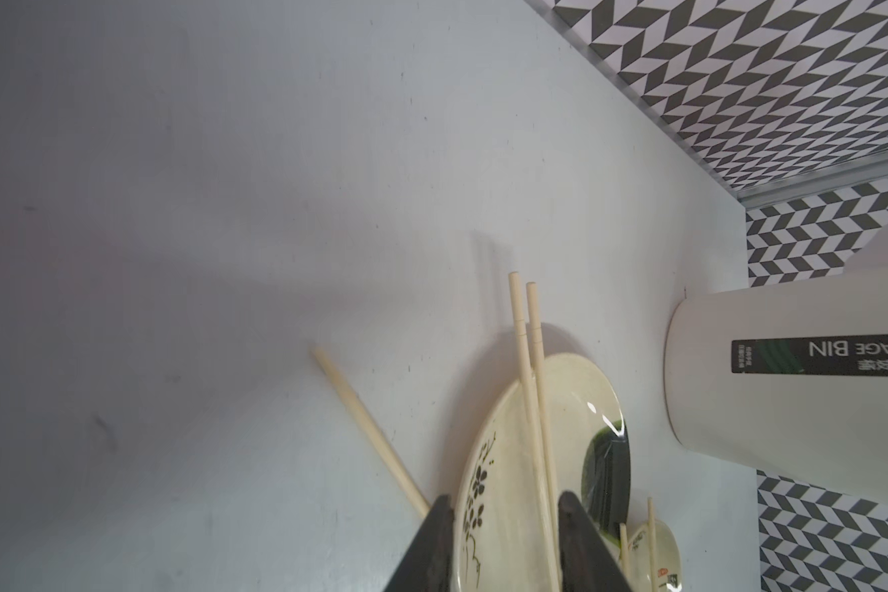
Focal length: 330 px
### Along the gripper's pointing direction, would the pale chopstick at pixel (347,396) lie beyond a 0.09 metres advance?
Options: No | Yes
No

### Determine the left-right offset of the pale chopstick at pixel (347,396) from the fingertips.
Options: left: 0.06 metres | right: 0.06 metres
left: 0.06 metres

